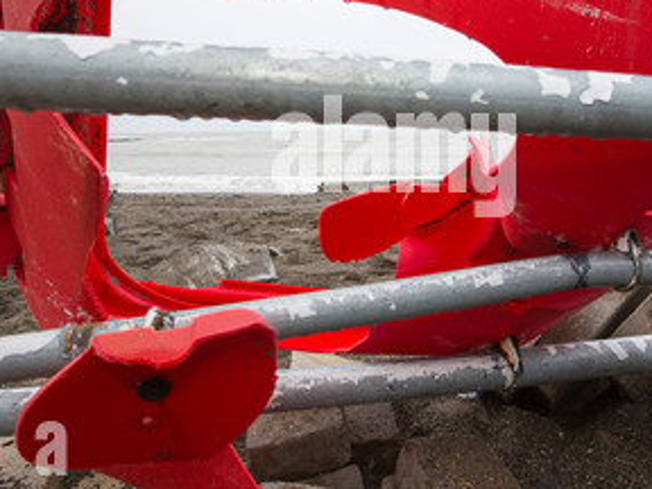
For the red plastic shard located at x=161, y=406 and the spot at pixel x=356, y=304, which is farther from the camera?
The spot at pixel x=356, y=304.
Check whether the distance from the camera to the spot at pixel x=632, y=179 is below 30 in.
Yep.
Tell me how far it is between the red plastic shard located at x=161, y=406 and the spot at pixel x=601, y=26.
About 15.3 in.
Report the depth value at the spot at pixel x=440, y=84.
About 12.7 in.
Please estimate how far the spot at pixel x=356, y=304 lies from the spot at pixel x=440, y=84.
About 8.1 in.
